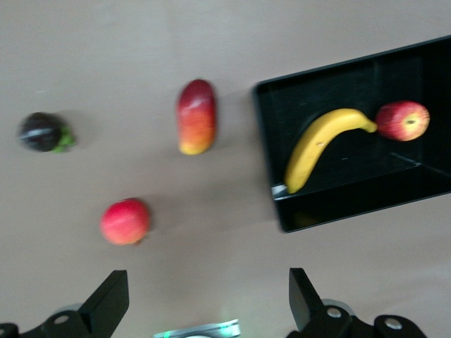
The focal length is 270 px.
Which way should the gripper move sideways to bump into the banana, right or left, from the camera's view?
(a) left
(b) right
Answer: b
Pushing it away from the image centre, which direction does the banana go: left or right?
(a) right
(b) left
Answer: a
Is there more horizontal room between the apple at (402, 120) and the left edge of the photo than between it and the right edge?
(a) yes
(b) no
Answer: a
